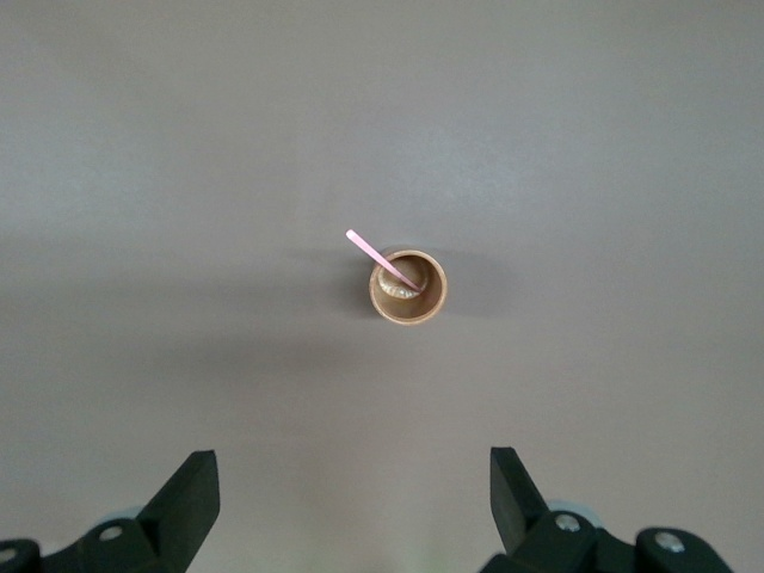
In the wrist view, how should the gripper be shifted to sit in line with the pale pink chopstick located at 382,262?
Just 0.011 meters right and 0.049 meters up.
In the wrist view, how should the gripper be shifted to sit in line with the orange-brown cup located at 407,293?
Just 0.044 meters right and 0.003 meters up.
From the camera, how far is the orange-brown cup located at 407,293?
The camera is 0.598 meters from the orange-brown cup located at 407,293.
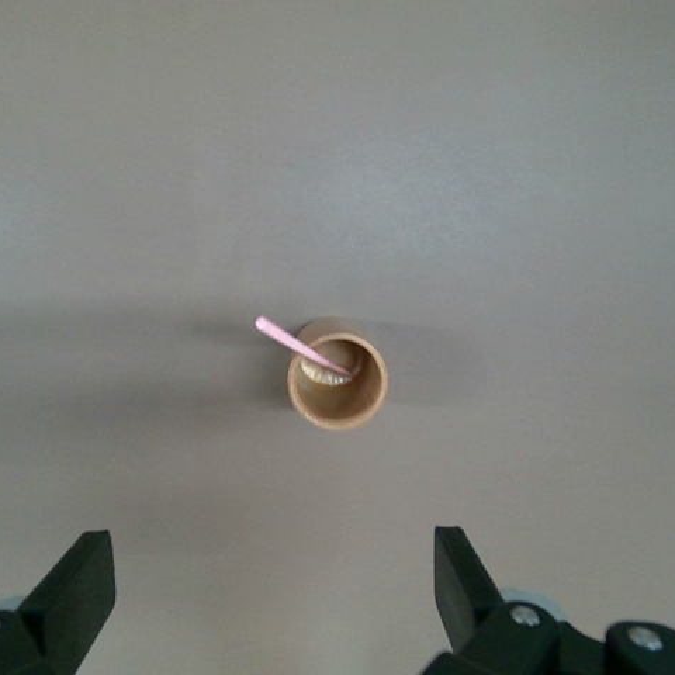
In the wrist view, how should the gripper be shifted to sit in line with the pale pink chopstick located at 300,345?
Just 0.006 meters right and 0.024 meters up.
From the camera, how far is the orange-brown cup located at 338,381?
The camera is 0.561 meters from the orange-brown cup located at 338,381.
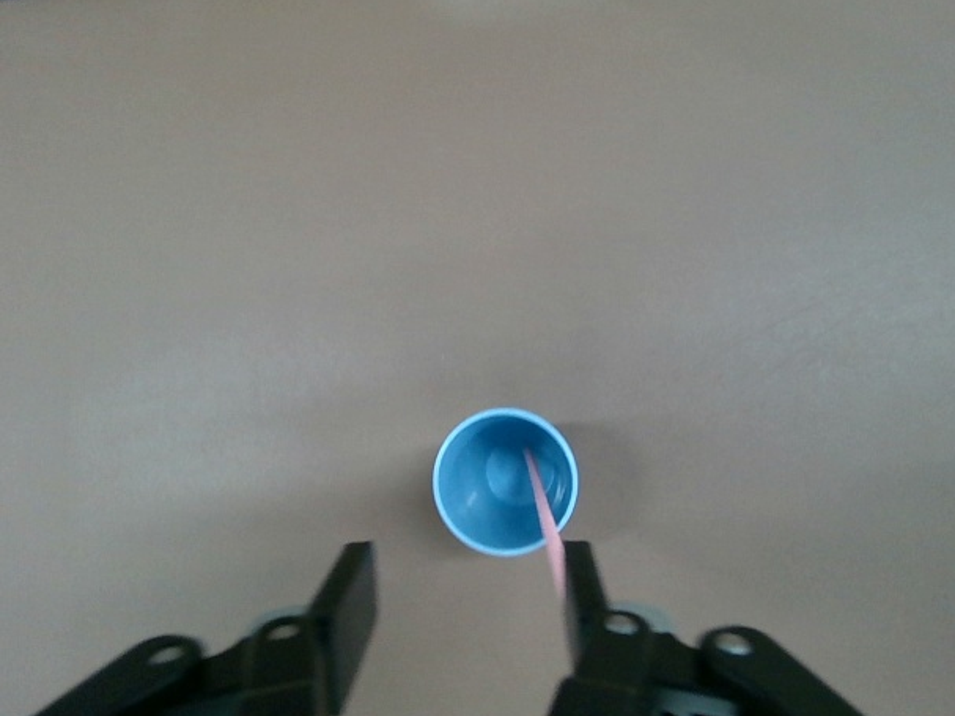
From the camera, how far is the cup located at 490,482?
The camera is 0.426 meters from the cup located at 490,482.
